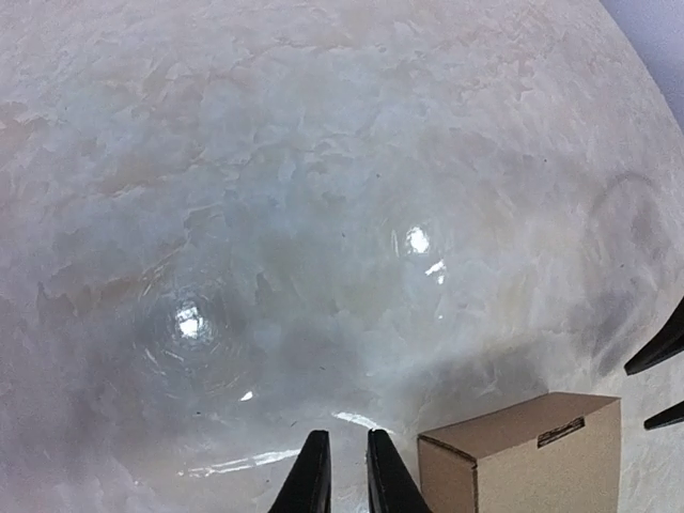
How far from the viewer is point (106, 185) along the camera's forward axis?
15.8 centimetres

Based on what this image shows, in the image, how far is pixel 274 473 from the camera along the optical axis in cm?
14.7

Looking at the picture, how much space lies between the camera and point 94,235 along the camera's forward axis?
152mm

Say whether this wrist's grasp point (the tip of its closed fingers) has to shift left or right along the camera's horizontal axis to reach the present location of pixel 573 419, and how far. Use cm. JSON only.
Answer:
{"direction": "right", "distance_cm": 9.7}

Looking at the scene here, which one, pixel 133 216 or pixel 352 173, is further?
pixel 352 173

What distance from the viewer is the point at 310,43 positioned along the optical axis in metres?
0.207

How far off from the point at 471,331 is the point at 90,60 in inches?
10.64

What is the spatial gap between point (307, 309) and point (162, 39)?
0.596ft

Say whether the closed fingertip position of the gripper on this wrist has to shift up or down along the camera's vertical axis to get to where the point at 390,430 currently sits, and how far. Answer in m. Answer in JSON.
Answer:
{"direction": "down", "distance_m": 0.031}

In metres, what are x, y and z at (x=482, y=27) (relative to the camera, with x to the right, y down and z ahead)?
(0.114, -0.188, 0.254)

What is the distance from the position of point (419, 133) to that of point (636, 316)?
0.214 m

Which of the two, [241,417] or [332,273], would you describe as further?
[332,273]

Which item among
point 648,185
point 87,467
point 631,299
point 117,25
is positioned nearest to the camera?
point 87,467

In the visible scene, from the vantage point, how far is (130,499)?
12.7 centimetres

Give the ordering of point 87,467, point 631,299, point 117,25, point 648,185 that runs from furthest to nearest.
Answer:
1. point 648,185
2. point 631,299
3. point 117,25
4. point 87,467

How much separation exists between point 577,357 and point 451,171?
0.141 metres

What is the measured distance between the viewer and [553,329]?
0.200 m

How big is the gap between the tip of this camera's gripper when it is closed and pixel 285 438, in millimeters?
71

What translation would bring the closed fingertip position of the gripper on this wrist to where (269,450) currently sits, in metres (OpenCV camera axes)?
(-0.034, 0.034, 0.056)

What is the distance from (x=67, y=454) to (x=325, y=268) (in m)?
0.155

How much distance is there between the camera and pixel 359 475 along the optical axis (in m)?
0.156

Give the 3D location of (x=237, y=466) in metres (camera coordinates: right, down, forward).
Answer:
(-0.046, 0.092, 0.144)

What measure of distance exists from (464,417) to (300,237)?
0.400 feet

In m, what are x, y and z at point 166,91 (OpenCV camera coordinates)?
(-0.097, -0.090, 0.177)

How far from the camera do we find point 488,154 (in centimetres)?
21.8

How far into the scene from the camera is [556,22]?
0.295 m

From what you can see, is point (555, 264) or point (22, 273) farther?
point (555, 264)
